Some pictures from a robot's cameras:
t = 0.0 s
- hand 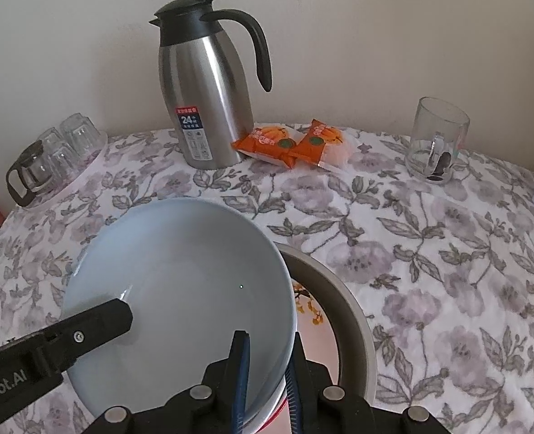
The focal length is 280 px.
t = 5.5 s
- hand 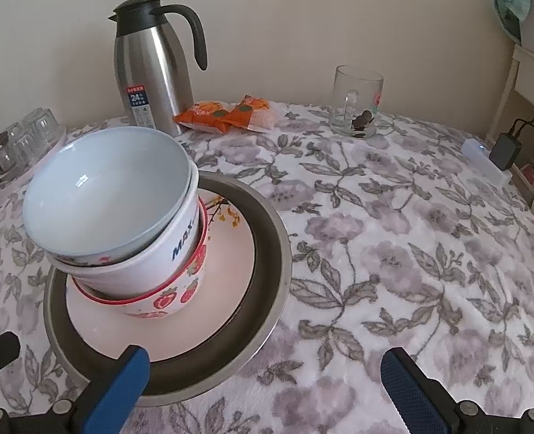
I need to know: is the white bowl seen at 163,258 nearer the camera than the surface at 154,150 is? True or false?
true
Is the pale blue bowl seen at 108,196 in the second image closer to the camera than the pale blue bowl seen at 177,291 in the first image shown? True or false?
false
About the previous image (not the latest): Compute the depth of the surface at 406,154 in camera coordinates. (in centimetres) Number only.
40.0
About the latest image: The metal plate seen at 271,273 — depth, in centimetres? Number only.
20.6
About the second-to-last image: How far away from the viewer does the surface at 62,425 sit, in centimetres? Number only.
18.7
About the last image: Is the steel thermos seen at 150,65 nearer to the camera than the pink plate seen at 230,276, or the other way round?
pink plate
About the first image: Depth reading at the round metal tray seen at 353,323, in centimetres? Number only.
19.6
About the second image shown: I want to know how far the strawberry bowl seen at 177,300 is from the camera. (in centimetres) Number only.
17.6
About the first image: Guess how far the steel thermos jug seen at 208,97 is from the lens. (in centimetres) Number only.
35.4
